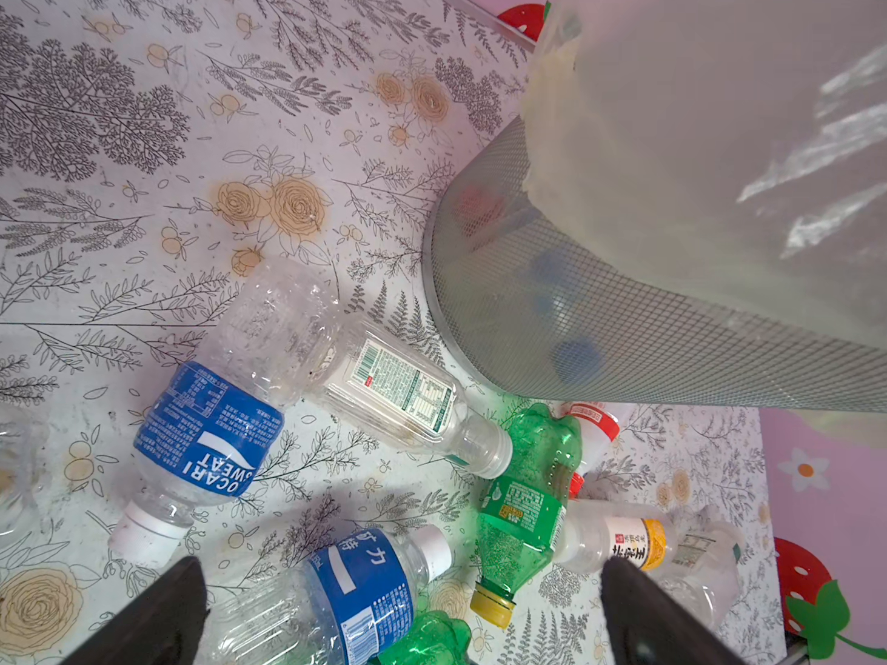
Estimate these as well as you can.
Input: Would nudging the blue-labelled bottle at (211, 427) rightward in the camera's view give it more room from the green bottle at (522, 505)?
Output: No.
Input: Would the lens need a longer focus distance for the blue-labelled bottle at (211, 427) than for the yellow cap at (490, 607)?
Output: No.
Input: If an ultrasonic sensor beside the lens pinged both, which echo would return first: the green bottle at (522, 505) or the blue-labelled bottle at (211, 427)?
Output: The blue-labelled bottle.
Input: Would a gripper nudging the blue-labelled bottle at (211, 427) straight to the image's closest side edge push it left or right?
Output: Left.
Input: Suppose a hand presses on the camera-view left side of the yellow cap at (490, 607) and shoves it sideways; will the yellow cap at (490, 607) go toward the gripper or away from the gripper?
Output: Away from the gripper.
